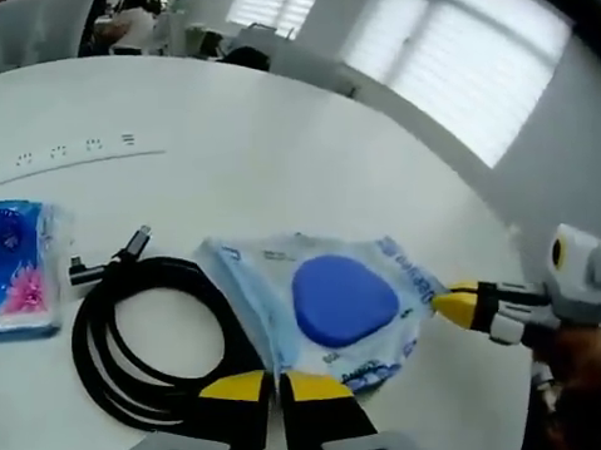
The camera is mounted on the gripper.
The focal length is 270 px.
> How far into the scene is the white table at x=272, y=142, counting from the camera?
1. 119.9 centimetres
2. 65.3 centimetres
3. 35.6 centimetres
3
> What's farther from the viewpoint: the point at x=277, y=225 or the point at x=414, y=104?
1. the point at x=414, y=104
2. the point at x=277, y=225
1
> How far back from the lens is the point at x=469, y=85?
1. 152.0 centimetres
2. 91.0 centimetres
1
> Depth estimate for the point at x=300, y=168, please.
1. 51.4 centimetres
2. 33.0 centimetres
2
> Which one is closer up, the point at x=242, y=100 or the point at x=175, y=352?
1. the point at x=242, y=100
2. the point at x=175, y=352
2
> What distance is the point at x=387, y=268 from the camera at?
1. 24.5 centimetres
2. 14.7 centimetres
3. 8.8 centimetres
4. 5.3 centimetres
1
